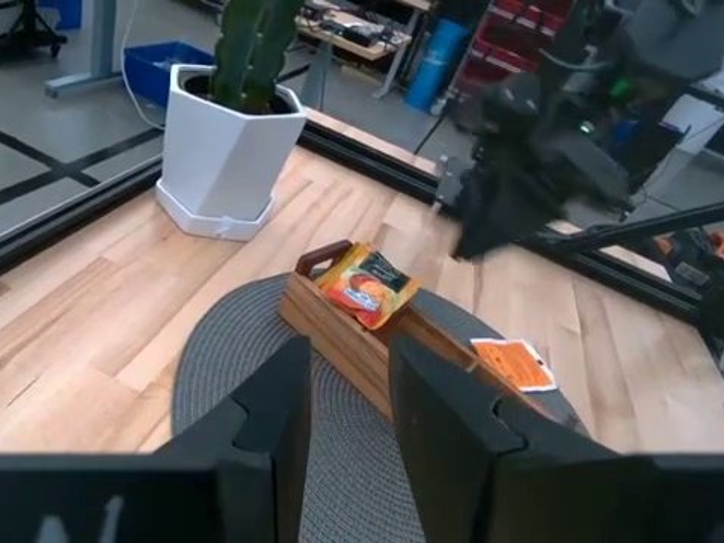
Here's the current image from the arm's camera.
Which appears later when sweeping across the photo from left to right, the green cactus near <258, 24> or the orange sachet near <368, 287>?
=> The orange sachet.
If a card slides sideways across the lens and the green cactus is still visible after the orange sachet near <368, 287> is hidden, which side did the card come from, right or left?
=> Right.
